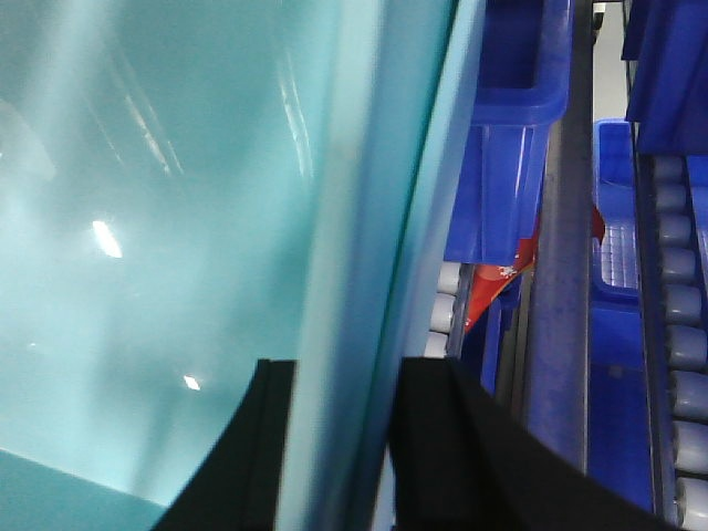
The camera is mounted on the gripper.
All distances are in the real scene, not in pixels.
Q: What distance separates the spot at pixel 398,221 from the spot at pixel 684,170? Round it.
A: 47cm
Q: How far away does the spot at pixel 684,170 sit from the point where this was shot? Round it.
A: 48cm
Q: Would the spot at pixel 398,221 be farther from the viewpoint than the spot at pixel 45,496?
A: no
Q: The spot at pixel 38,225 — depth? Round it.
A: 23cm
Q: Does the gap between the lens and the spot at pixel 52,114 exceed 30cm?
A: no
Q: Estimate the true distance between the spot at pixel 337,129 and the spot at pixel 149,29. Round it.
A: 17cm
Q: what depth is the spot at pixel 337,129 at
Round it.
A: 8cm
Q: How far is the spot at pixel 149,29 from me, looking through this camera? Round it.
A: 22cm
